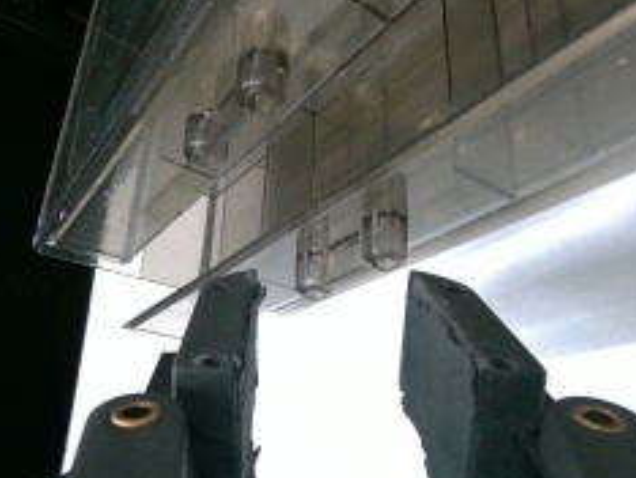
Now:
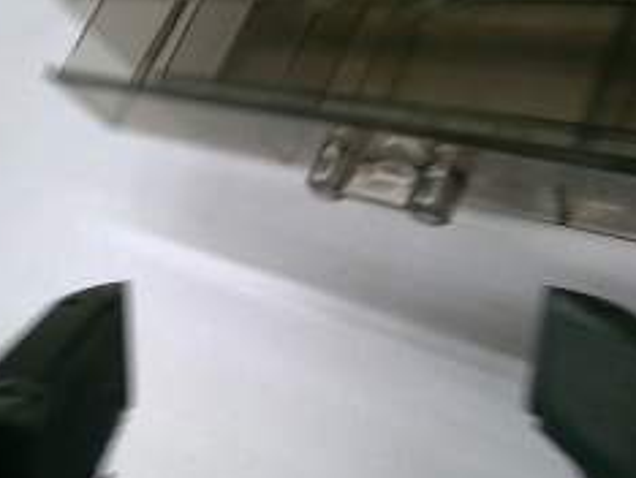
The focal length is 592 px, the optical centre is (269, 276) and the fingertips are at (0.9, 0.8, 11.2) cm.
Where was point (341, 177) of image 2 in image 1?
[322, 275]
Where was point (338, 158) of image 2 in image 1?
[312, 260]
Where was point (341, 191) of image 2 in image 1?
[325, 286]
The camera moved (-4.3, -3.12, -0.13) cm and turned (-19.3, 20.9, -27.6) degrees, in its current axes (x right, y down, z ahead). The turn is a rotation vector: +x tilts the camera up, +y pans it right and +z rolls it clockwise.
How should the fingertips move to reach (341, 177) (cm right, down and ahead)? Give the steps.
Match in image 1: (322, 275)
Lens distortion: small
With the camera's turn undone = (322, 275) rotated by (19.3, -20.9, 27.6) degrees = (151, 43)
Parallax in x = 151 - 341 = -190 px
Pixels from centre = 151 - 269 = -118 px
Depth = (focal length * move right - pixels from centre * move ahead) / parallax = (592 * (-4.3) - (-118) * (-0.13)) / (-190) = (-2545.6 - 15.34) / (-190) = -2560.94 / (-190) = 13.5 cm
Right of the camera = (x - centre x) * depth / focal length = (341 - 269) * 13.5 / 592 = 1.6 cm
Down from the camera = (y - centre y) * depth / focal length = (177 - 276) * 13.5 / 592 = -2.3 cm
Offset = (right, down, depth) - fingertips = (1.6, -2.3, 13.5) - (0.9, 0.8, 11.2) = (0.7, -3.1, 2.3) cm
Would the fingertips close on that exact spot? no
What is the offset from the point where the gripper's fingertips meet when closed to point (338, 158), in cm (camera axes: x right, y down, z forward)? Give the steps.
Match in image 1: (312, 260)
Lens distortion: small
With the camera's turn undone = (312, 260) rotated by (19.3, -20.9, 27.6) degrees = (148, 21)
Parallax in x = 148 - 338 = -190 px
Pixels from centre = 148 - 269 = -121 px
Depth = (focal length * move right - pixels from centre * move ahead) / parallax = (592 * (-4.3) - (-121) * (-0.13)) / (-190) = (-2545.6 - 15.73) / (-190) = -2561.33 / (-190) = 13.5 cm
Right of the camera = (x - centre x) * depth / focal length = (338 - 269) * 13.5 / 592 = 1.6 cm
Down from the camera = (y - centre y) * depth / focal length = (158 - 276) * 13.5 / 592 = -2.7 cm
Offset = (right, down, depth) - fingertips = (1.6, -2.7, 13.5) - (0.9, 0.8, 11.2) = (0.7, -3.5, 2.3) cm
Would the fingertips close on that exact spot? no
